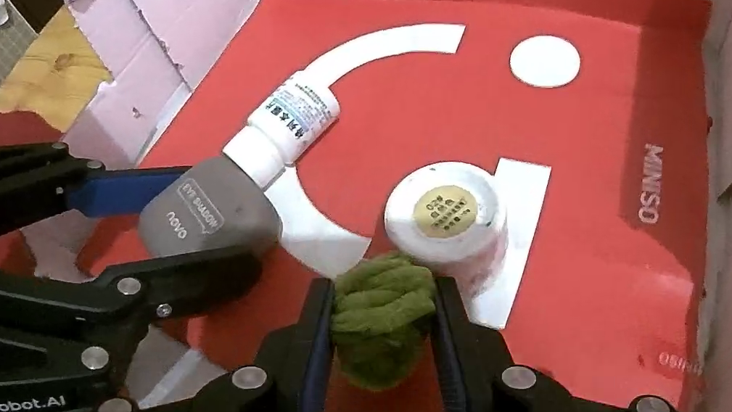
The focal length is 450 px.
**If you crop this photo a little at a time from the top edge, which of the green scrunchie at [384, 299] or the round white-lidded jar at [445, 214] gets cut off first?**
the round white-lidded jar

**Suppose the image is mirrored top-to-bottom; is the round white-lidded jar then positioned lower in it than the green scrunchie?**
yes

